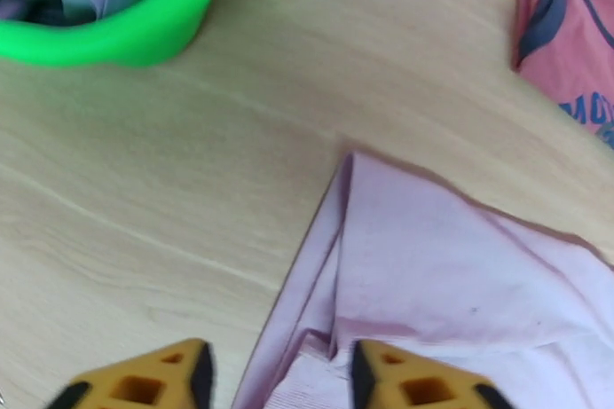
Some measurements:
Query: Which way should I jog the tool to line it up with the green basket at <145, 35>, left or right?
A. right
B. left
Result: B
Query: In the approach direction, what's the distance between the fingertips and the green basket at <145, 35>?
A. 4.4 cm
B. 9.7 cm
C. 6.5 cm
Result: C
